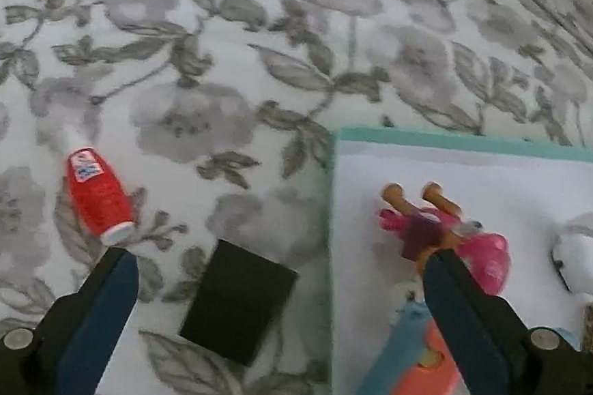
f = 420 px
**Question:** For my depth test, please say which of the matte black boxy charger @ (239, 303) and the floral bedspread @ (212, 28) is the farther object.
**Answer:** floral bedspread

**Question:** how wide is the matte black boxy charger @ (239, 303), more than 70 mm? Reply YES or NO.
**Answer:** NO.

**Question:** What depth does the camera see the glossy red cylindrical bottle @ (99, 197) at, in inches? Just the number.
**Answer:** 8.1

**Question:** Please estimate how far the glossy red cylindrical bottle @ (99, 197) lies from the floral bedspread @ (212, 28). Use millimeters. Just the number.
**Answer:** 146

